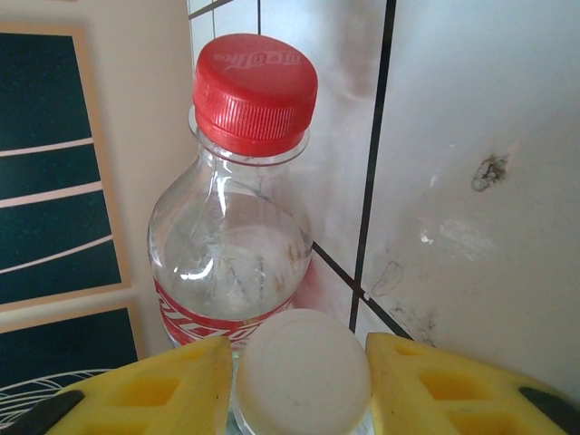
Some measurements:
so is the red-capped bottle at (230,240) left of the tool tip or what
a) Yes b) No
a) Yes
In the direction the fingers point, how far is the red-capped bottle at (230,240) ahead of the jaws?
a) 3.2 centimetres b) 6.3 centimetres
a) 3.2 centimetres
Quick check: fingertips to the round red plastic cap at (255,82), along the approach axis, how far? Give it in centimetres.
1.5 centimetres.
